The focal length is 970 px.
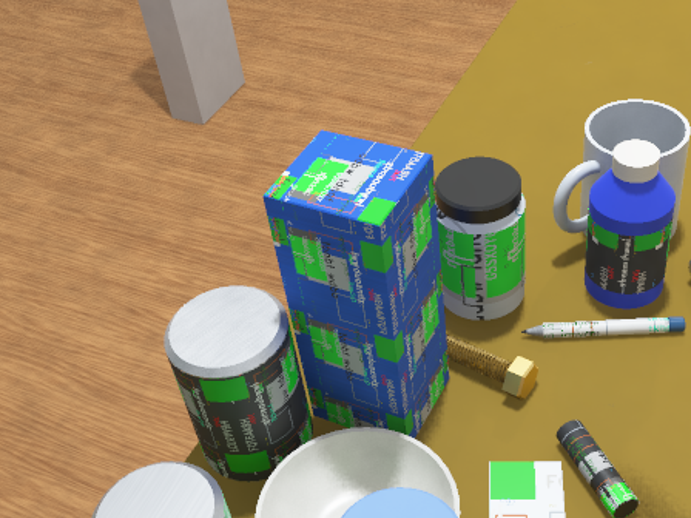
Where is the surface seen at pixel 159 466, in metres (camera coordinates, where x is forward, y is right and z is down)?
(0.487, -0.093, 0.104)

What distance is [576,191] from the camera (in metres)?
0.793

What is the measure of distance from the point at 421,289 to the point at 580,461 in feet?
0.474

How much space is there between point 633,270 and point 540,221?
12.1 cm

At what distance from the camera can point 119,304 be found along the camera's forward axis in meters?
1.818

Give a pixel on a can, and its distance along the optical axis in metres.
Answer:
(239, 380), 0.551 metres

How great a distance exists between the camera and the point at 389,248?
515 millimetres

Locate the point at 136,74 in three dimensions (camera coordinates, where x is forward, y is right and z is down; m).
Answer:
(2.428, -0.517, -0.456)

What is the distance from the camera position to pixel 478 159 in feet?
2.177

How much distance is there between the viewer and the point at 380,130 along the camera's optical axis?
6.986 ft

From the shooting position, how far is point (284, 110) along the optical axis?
2.233 meters

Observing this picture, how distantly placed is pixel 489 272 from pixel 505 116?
0.267 metres

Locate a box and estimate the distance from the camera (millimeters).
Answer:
(363,279), 531 millimeters

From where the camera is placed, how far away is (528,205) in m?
0.787

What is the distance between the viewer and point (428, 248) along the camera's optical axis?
565mm

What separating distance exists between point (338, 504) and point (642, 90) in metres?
0.506
